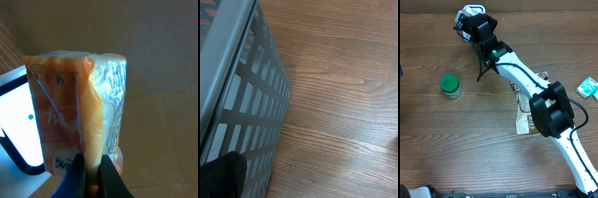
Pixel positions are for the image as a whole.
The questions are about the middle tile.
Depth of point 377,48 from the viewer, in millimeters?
357 millimeters

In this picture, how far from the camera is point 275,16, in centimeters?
41.9 centimeters

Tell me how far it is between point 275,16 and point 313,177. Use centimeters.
35.5 centimeters

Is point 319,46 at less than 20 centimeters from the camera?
no

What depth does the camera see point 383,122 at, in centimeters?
32.6 centimeters

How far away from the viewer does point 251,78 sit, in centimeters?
16.3 centimeters

